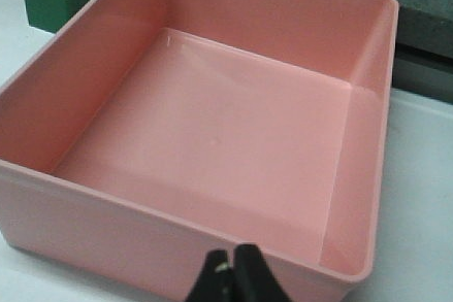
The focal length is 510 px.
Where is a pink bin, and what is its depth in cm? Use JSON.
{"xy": [202, 113], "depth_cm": 47.0}
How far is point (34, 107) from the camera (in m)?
0.349
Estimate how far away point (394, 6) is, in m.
0.468
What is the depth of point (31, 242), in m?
0.336
